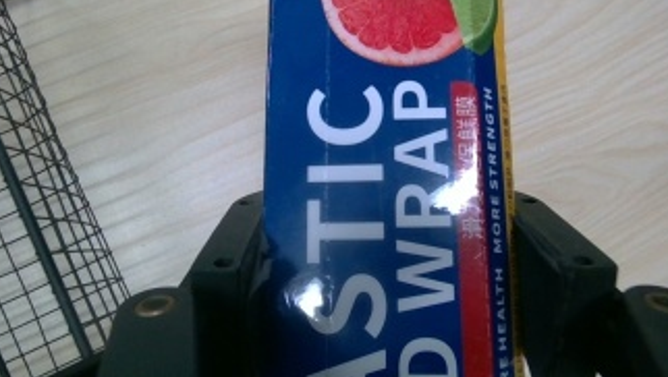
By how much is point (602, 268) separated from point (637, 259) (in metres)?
0.279

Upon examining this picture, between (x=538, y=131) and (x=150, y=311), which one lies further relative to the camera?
(x=538, y=131)

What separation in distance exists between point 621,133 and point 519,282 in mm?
278

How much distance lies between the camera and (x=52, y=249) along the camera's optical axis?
25.6 centimetres

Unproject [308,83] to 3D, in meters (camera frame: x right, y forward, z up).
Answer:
(-0.005, 0.088, 0.020)

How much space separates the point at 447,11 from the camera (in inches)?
3.50

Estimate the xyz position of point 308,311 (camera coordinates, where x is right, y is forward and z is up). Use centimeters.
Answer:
(-0.5, 8.0, -2.2)

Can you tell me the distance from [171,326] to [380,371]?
3.6cm

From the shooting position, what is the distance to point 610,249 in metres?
0.291

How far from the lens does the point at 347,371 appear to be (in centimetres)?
7.7

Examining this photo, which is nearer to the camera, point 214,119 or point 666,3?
point 214,119

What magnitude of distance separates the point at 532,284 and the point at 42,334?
0.884 feet

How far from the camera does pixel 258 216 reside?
8.9 cm

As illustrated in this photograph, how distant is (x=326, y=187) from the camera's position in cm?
8.4

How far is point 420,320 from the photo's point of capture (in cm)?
7.8

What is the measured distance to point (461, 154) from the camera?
0.272ft

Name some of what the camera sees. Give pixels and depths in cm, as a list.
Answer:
- wrap box (388, 204): 8.2 cm

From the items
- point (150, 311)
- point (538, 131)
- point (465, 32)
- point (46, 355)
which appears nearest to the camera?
point (150, 311)
